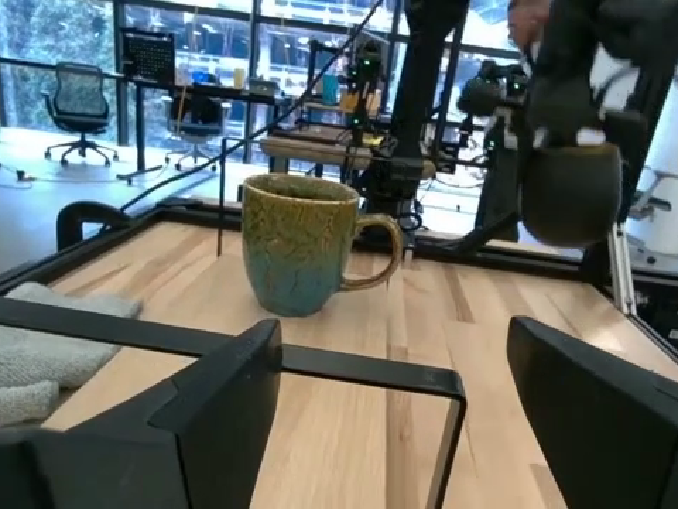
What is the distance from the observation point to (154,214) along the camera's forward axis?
2.518 feet

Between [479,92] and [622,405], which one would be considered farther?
[479,92]

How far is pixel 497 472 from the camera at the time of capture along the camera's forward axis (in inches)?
13.08

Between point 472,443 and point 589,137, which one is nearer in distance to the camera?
point 472,443

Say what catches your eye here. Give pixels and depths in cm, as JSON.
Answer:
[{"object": "brown mug", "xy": [304, 243], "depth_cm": 38.8}, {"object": "dark mug", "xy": [572, 184], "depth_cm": 47.3}]

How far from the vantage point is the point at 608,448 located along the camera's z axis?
0.228 feet

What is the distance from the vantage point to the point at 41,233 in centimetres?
308.3

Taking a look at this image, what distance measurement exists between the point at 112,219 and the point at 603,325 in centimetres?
71.6

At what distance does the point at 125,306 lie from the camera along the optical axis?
0.467 meters

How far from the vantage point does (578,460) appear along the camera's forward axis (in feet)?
0.254

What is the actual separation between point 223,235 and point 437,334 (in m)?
0.391

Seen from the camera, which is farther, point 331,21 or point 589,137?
point 331,21

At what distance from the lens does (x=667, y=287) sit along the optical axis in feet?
2.486

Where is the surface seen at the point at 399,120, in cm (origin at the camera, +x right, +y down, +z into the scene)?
(9.2, -20.5, 70.1)

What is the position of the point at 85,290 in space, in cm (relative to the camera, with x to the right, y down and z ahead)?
(-28.2, 4.0, 51.3)

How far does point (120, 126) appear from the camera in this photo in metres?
4.555

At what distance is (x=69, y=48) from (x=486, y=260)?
16.523 feet

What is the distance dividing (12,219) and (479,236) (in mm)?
3522
